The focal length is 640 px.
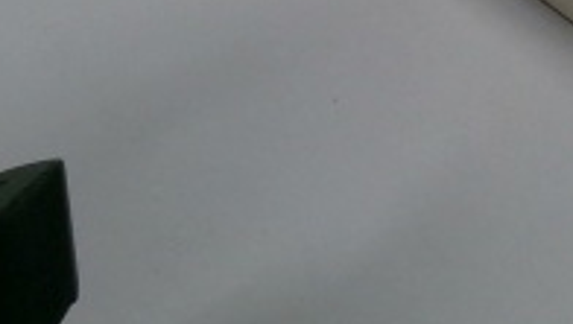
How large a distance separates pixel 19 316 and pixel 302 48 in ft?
0.396

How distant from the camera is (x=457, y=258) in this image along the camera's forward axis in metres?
0.148

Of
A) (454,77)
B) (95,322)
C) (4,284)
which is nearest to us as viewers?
(4,284)

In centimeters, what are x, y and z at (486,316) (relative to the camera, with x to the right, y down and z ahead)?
(4.4, 3.4, 14.1)

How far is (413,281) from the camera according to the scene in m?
0.145

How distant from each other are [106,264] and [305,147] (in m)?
0.056

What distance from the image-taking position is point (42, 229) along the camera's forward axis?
0.285 ft

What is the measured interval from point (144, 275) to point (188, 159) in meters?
0.032

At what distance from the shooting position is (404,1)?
195 mm

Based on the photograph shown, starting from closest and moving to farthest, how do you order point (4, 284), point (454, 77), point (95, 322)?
point (4, 284) < point (95, 322) < point (454, 77)

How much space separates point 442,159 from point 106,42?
3.89 inches

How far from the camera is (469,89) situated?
0.176m

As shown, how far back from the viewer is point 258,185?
0.514 ft

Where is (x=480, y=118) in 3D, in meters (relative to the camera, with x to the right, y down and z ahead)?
(0.053, -0.012, 0.171)

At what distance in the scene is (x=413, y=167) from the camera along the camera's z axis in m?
0.161

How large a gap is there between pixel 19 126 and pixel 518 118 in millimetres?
132

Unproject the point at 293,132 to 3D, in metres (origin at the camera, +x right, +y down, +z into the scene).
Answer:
(0.002, -0.008, 0.166)

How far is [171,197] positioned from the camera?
0.154 m

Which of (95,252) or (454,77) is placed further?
(454,77)

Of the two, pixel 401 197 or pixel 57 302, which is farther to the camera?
pixel 401 197

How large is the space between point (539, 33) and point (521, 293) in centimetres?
8.5

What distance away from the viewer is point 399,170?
0.161 m
